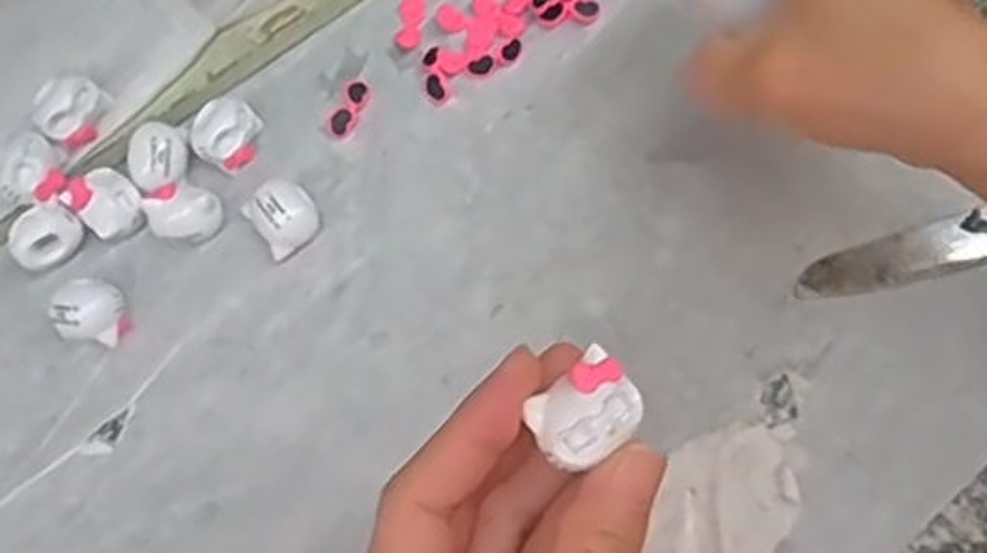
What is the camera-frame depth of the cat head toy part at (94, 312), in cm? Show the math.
Edges: (49, 317), (128, 317)
Actual size across the view ≈ 2.8 cm
Size in the image = 128 − 49 = 79 px
Focal length ≈ 1050 px
Depth = focal length × actual size ÷ size in the image = 1050 × 2.8 ÷ 79 = 37.2 cm
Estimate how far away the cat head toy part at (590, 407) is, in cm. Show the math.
Edges: (541, 451), (627, 376)
Actual size across the view ≈ 2.6 cm
Size in the image = √((627 − 541)² + (451 − 376)²) = 114 px
Depth = focal length × actual size ÷ size in the image = 1050 × 2.6 ÷ 114 = 23.9 cm
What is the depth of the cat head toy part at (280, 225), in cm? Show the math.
Edges: (261, 185), (303, 245)
Actual size across the view ≈ 2.7 cm
Size in the image = √((303 − 261)² + (245 − 185)²) = 73 px
Depth = focal length × actual size ÷ size in the image = 1050 × 2.7 ÷ 73 = 38.8 cm
